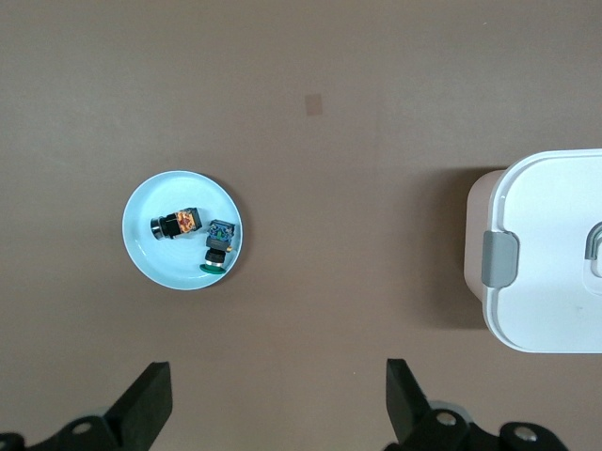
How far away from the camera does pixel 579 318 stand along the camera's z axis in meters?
0.42

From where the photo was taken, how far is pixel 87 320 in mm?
601

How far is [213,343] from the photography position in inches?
23.64

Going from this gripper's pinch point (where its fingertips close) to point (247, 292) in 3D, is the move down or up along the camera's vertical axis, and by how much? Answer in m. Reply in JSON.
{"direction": "down", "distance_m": 0.039}

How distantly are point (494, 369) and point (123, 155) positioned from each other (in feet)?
2.23

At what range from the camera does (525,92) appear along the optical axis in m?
0.52

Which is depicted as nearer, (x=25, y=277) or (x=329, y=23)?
(x=329, y=23)

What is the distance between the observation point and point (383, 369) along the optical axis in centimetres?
59.9

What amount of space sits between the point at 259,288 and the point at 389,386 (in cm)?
45.2

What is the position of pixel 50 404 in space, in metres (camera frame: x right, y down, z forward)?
(-0.442, 0.305, 0.629)

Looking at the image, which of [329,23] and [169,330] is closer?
[329,23]

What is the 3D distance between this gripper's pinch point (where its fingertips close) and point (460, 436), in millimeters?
86

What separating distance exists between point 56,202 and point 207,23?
0.36m

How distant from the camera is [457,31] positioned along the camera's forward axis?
19.96 inches

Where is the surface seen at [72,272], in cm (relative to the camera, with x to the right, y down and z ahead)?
(-37.5, 6.9, 58.7)

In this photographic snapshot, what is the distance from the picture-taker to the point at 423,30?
508mm

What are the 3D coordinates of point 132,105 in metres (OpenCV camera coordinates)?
(-0.255, -0.184, 0.538)

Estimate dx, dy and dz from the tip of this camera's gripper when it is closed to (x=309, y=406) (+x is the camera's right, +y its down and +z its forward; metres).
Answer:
(0.020, 0.238, 0.450)

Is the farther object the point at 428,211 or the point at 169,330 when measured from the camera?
the point at 169,330

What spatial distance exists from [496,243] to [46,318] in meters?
0.69

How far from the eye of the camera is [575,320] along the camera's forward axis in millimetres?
417

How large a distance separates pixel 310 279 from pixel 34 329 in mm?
473

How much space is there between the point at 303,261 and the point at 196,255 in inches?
6.64

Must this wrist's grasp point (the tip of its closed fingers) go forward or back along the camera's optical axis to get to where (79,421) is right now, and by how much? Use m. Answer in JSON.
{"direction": "back", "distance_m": 0.060}

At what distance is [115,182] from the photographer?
22.02 inches
